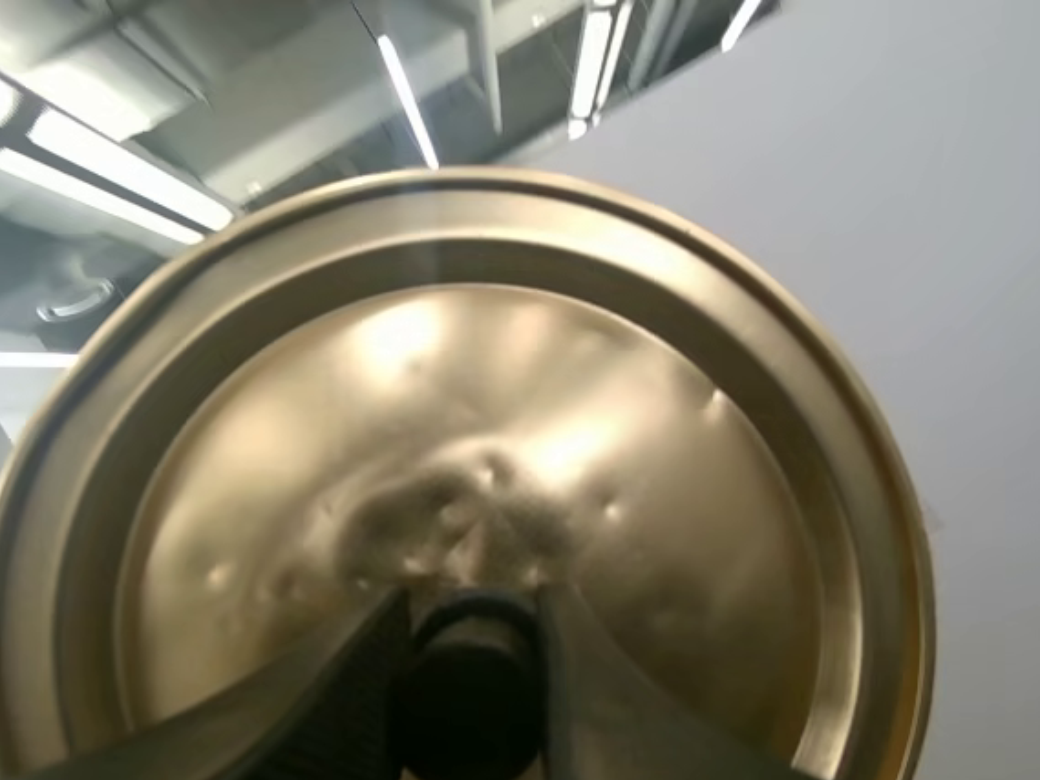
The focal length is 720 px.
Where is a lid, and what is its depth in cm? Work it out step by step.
Position in the image: (441, 382)
Edges: (15, 456), (918, 517)
Span in pixels = √((918 − 15)² + (517 − 456)²) = 905 px
Real span ≈ 16.4 cm
Distance = focal length × real span ÷ span in pixels = 720 × 16.4 ÷ 905 = 13.0 cm
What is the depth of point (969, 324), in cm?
43.0
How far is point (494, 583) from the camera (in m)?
0.138
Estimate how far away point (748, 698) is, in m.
0.139
